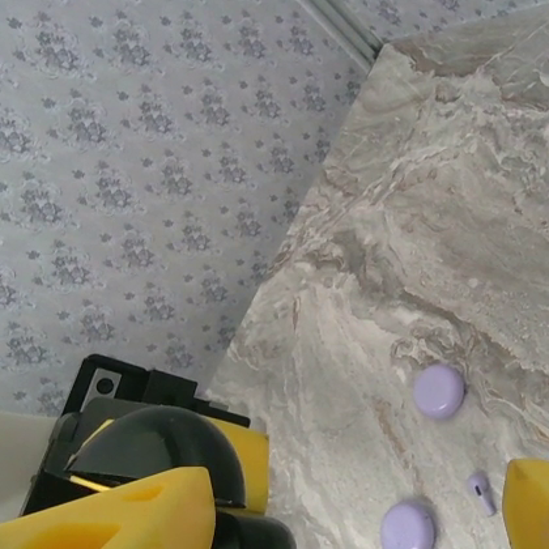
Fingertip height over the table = 31.8 cm
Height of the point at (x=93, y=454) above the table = 34.6 cm
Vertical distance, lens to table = 39.2 cm
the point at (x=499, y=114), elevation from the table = 0.0 cm
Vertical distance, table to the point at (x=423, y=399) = 1.8 cm
